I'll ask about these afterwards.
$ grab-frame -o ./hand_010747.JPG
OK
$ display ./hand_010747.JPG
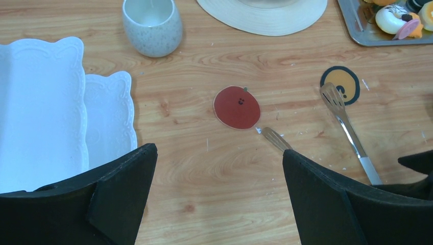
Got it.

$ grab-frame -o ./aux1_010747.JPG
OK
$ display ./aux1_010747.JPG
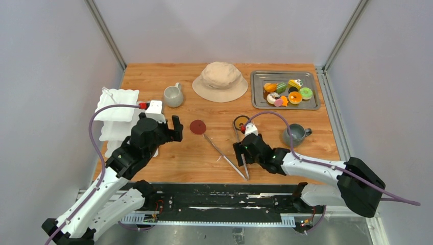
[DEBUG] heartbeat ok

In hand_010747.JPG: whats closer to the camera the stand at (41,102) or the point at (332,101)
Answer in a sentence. The stand at (41,102) is in front.
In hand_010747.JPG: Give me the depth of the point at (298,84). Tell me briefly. Somewhere near 42.6 centimeters.
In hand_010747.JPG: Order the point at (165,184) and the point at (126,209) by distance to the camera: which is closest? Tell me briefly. the point at (126,209)
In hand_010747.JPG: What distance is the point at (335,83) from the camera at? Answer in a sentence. I'd estimate 43.7 centimeters.
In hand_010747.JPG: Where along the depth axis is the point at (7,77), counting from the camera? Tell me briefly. 32.0 centimeters or so.
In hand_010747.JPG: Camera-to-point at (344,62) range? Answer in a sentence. It's 45.5 centimeters away.
